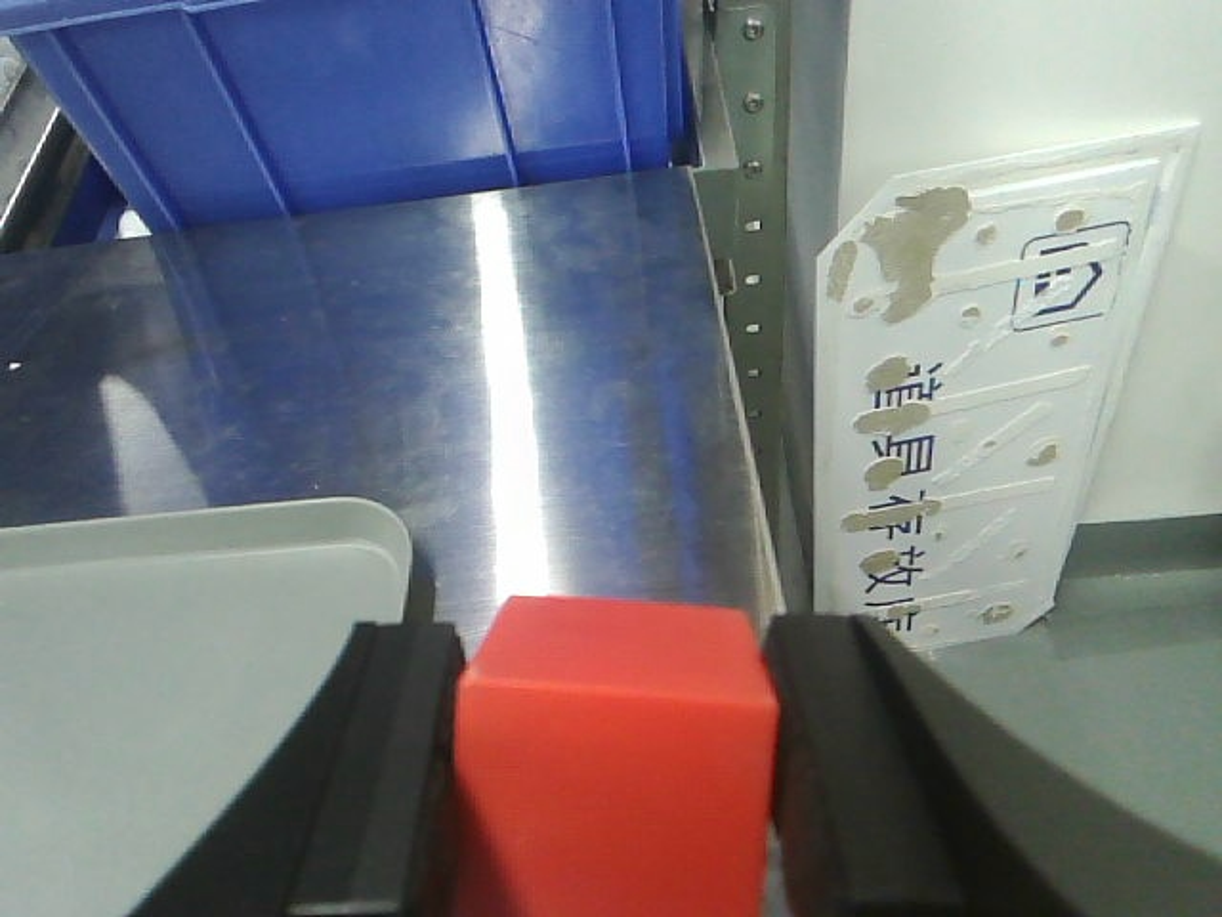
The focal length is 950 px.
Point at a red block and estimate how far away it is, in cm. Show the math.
Location: (613, 707)
Edges: (457, 756), (774, 756)
Span in the image = 774 − 457 = 317 px
True span ≈ 3.3 cm
Distance from the camera = focal length × true span ÷ span in the image = 950 × 3.3 ÷ 317 = 9.9 cm
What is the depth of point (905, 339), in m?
0.857
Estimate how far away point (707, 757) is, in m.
0.098
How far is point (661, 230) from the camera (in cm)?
49.1
